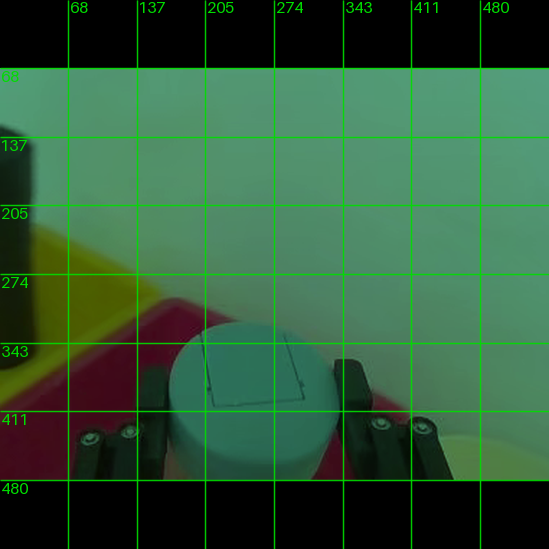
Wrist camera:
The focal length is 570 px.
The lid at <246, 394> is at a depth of 16.1 centimeters.
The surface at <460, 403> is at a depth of 39.4 centimeters.
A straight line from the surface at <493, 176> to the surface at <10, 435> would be 28.2 centimeters long.
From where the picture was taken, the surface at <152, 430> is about 15.3 centimeters away.
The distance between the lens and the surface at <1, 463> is 24.8 centimeters.
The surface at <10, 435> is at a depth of 24.6 centimeters.
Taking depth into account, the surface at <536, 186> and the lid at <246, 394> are 22.8 centimeters apart.
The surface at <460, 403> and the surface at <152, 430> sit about 29.1 centimeters from each other.
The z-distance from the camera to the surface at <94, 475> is 13.8 centimeters.
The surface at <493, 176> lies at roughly 32.3 centimeters from the camera.
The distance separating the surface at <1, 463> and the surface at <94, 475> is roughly 14.0 centimeters.
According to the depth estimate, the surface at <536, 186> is 31.4 centimeters from the camera.
